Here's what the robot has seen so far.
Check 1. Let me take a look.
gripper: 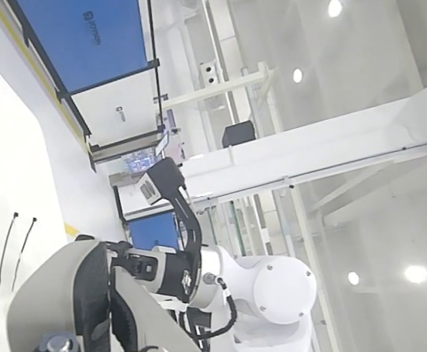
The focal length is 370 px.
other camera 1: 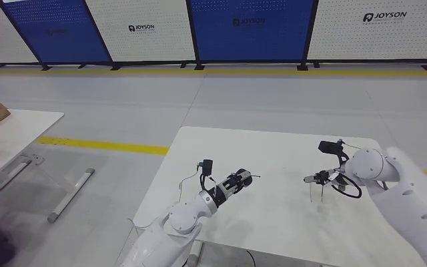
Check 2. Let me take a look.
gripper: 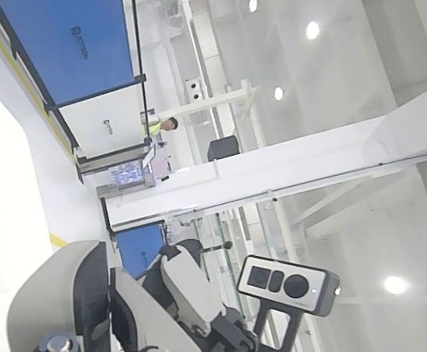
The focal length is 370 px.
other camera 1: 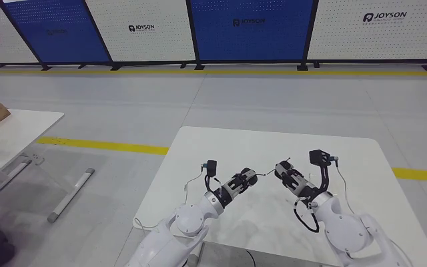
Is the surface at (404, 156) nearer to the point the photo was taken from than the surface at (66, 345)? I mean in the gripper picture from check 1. Nope.
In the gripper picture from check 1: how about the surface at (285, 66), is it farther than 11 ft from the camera Yep.
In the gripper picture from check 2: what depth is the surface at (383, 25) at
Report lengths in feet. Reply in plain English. 11.6 ft from the camera.
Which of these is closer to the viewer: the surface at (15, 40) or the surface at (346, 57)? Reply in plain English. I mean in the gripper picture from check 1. The surface at (15, 40) is closer to the camera.
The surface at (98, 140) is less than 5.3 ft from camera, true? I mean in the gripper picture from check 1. Nope.
